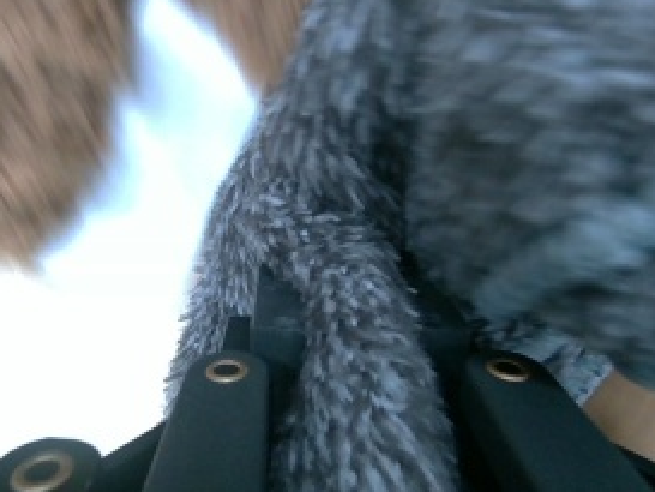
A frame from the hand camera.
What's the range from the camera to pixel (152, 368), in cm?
Around 12.9 centimeters.
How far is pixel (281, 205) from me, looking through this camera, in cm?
Roughly 9.6 centimeters from the viewpoint.
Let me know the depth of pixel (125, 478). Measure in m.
Roughly 0.064 meters.
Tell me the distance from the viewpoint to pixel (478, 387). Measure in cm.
Estimated at 7.1 centimeters.
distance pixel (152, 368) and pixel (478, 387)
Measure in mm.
It comes to 88 millimeters.
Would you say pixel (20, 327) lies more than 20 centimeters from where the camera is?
no
